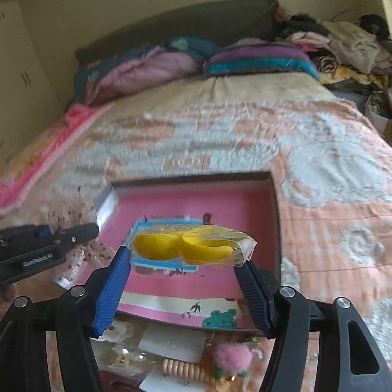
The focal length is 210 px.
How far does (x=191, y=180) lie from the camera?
13.48 inches

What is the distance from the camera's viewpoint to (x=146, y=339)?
0.18m

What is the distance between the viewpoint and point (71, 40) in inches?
62.72

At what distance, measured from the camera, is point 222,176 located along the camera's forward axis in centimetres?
32.4

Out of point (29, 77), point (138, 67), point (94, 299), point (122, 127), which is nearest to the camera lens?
point (94, 299)

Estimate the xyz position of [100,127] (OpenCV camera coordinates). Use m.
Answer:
(-0.411, -0.301, 0.792)

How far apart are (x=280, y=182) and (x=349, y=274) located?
0.19 meters

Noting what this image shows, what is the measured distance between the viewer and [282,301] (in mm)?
66

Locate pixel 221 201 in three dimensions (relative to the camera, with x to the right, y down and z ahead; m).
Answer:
(0.040, 0.008, 0.325)

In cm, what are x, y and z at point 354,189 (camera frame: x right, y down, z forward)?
(26.8, -1.2, 27.4)

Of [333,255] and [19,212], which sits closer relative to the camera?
[333,255]

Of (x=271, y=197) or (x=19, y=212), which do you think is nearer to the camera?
(x=271, y=197)

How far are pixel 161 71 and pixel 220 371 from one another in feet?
4.38

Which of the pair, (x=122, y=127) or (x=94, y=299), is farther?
(x=122, y=127)

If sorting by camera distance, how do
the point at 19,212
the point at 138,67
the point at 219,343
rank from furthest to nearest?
the point at 138,67 → the point at 19,212 → the point at 219,343

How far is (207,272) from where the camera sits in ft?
0.79

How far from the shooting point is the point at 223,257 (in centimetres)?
9.6

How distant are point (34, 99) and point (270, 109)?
2763 millimetres

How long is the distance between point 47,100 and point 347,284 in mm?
3160

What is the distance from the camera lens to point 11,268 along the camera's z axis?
94 millimetres

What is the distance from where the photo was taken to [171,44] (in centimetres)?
101.9

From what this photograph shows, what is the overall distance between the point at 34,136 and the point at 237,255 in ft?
9.20

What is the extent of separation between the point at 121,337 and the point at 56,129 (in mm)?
1419
